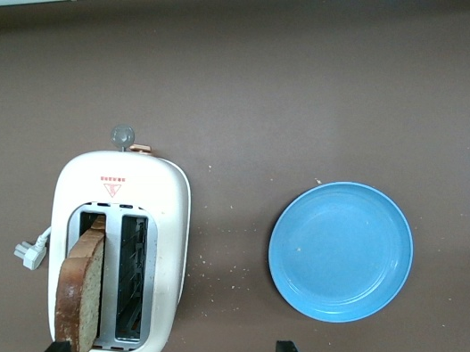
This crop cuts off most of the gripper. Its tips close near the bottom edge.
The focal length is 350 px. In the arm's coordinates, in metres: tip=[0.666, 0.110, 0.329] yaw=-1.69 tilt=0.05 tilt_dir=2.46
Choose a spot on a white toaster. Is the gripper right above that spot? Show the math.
White toaster: at (138, 189)
Where the gripper would land: (195, 230)
Offset right in the image ~ -0.048 m
Offset up in the image ~ 0.068 m
Image right, in the arm's axes = (cos(yaw), sin(yaw)) = (cos(-1.69), sin(-1.69)) = (-0.119, -0.993)
Image up, in the arm's axes = (-sin(yaw), cos(yaw)) = (0.993, -0.119)
Move = offset right * image right + offset up * image up = -0.048 * (-0.119, -0.993) + 0.068 * (0.993, -0.119) = (0.073, 0.040) m
Target = tip + move = (0.666, 0.110) + (0.073, 0.040) = (0.739, 0.150) m
Length of the move = sqrt(0.073**2 + 0.040**2) = 0.083 m
Lined up (within 0.02 m)? 0.083 >= 0.02, so no
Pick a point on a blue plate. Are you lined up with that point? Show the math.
Blue plate: at (341, 247)
Where the gripper would land: (195, 230)
Offset right in the image ~ 0.206 m
Offset up in the image ~ -0.027 m
Image right, in the arm's axes = (cos(yaw), sin(yaw)) = (cos(-1.69), sin(-1.69)) = (-0.119, -0.993)
Image up, in the arm's axes = (-sin(yaw), cos(yaw)) = (0.993, -0.119)
Move = offset right * image right + offset up * image up = 0.206 * (-0.119, -0.993) + (-0.027) * (0.993, -0.119) = (-0.051, -0.201) m
Target = tip + move = (0.666, 0.110) + (-0.051, -0.201) = (0.615, -0.091) m
Length of the move = sqrt((-0.051)**2 + (-0.201)**2) = 0.207 m
Lined up (within 0.02 m)? 0.207 >= 0.02, so no
